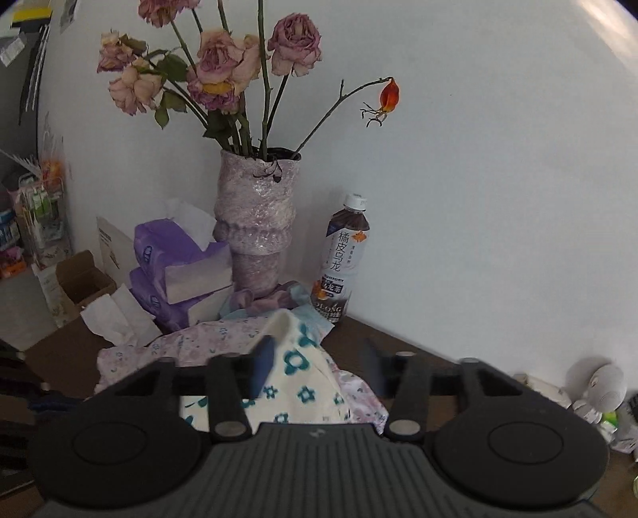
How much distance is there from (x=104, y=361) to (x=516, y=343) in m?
0.59

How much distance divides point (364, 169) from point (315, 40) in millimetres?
212

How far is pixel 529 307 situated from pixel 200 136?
2.287 ft

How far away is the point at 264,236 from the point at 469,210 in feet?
0.98

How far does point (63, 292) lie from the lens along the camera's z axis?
0.85 metres

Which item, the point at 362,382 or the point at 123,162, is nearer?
the point at 362,382

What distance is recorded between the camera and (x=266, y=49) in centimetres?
25.8

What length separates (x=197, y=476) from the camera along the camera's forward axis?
0.130 feet

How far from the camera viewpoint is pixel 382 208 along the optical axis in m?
0.43

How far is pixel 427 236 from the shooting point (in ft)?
1.36

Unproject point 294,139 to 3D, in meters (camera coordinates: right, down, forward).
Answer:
(-0.039, -0.206, 0.438)

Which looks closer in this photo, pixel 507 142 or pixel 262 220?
pixel 507 142

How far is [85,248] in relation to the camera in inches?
45.68

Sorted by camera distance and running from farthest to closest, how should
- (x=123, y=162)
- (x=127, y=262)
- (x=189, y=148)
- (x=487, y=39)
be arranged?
(x=127, y=262) → (x=123, y=162) → (x=189, y=148) → (x=487, y=39)

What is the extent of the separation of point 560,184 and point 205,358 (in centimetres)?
50.2

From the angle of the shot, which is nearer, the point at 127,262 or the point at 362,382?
the point at 362,382

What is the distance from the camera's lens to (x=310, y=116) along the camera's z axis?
1.361 ft

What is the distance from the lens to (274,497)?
0.04 metres

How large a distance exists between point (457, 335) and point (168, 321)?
1.454ft

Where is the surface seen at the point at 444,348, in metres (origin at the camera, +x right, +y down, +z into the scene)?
(0.215, 0.133, 0.465)

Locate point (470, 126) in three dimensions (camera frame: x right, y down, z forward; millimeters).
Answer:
(202, -192, 328)

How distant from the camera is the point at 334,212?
46.2 centimetres

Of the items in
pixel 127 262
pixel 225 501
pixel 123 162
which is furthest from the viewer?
pixel 127 262
